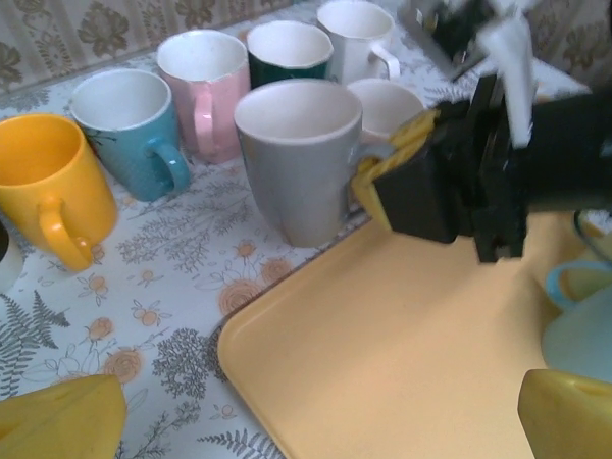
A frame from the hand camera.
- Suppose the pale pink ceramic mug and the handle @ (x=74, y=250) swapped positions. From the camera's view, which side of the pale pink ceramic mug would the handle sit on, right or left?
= right
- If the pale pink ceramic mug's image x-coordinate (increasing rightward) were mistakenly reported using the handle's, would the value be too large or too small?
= too small
